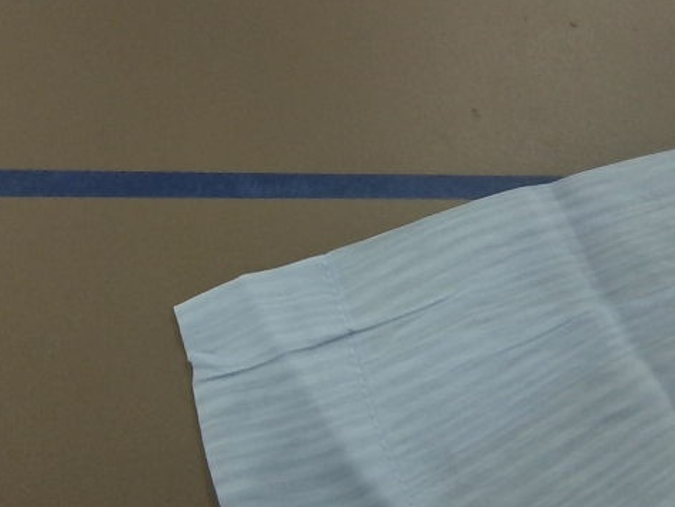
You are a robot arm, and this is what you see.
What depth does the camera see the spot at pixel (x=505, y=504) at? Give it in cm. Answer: 18.7 cm
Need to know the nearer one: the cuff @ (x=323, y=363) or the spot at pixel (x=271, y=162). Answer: the cuff @ (x=323, y=363)
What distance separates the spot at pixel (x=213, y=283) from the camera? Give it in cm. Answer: 20.3 cm
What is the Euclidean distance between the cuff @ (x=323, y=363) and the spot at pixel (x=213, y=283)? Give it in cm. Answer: 4.2 cm
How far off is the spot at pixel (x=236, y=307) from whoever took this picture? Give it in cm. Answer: 19.7 cm
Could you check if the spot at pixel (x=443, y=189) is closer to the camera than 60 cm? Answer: yep
